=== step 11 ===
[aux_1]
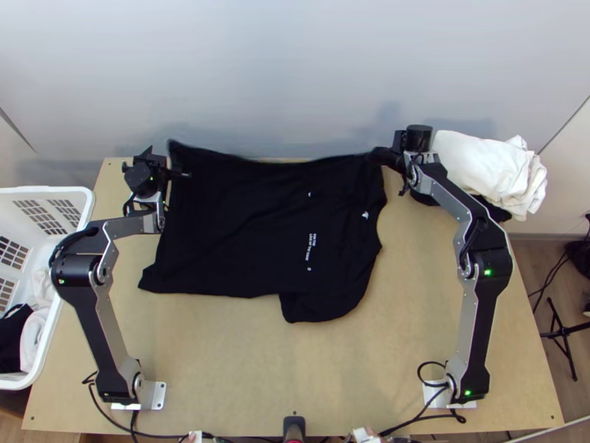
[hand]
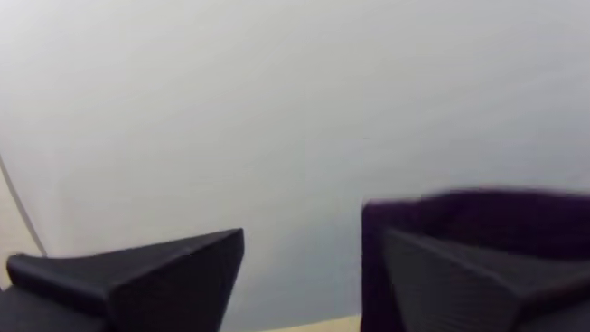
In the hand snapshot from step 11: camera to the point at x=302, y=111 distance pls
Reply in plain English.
Close to 30.6 cm.
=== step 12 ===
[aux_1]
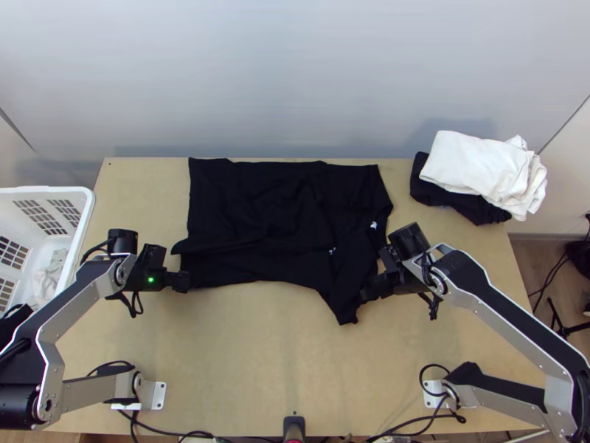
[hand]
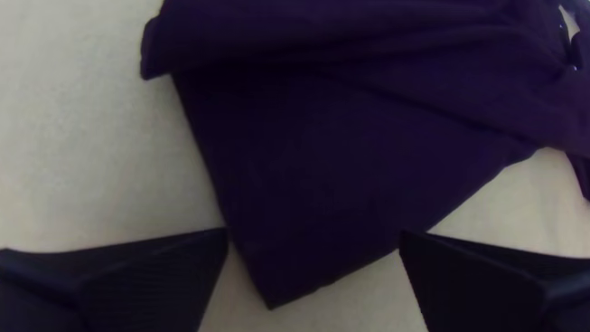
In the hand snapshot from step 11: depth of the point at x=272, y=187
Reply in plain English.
Its depth is about 33.6 cm.
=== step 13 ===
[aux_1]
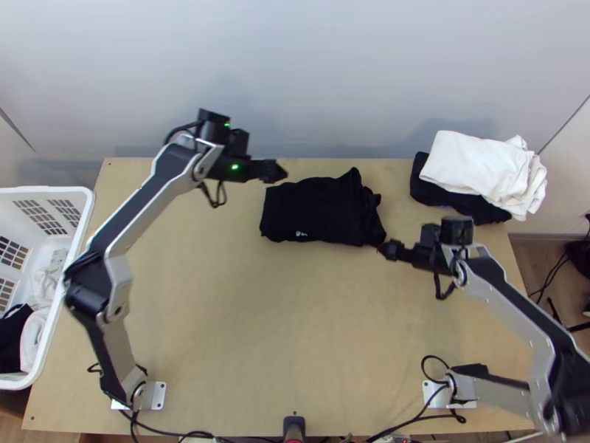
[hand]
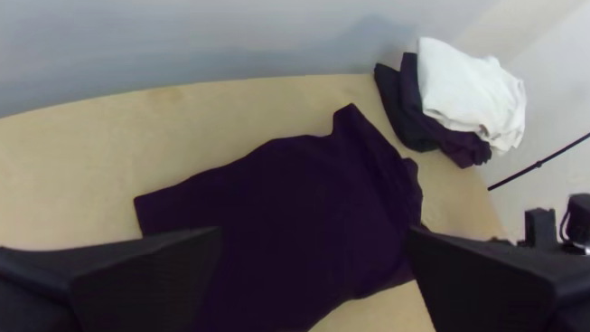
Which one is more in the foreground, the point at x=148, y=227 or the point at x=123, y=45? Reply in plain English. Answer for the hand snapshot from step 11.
The point at x=123, y=45 sits closer.
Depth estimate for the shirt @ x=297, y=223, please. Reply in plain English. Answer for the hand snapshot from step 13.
About 30.6 cm from the camera.
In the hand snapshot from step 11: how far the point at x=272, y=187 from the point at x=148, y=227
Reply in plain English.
About 18.7 cm, straight-line.
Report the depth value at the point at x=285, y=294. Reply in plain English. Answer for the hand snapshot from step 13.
It's about 28.1 cm away.
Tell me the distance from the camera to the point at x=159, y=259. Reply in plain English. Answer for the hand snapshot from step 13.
6.9 cm or so.
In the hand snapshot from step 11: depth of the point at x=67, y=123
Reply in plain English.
Roughly 35.2 cm from the viewpoint.
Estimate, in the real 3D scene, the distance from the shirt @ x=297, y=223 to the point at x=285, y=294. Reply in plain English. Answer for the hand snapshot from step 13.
The distance is about 7.2 cm.
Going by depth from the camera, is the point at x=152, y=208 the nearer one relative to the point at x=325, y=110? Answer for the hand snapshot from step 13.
Yes
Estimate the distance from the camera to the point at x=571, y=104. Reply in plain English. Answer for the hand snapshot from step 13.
Maybe 117.3 cm.
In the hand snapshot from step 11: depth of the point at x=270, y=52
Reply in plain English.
The depth is 29.2 cm.
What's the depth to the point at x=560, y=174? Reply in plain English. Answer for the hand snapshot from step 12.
23.7 cm from the camera.
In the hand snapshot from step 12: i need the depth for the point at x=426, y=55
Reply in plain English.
Approximately 15.9 cm.
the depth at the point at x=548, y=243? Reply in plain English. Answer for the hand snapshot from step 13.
That's 29.6 cm.
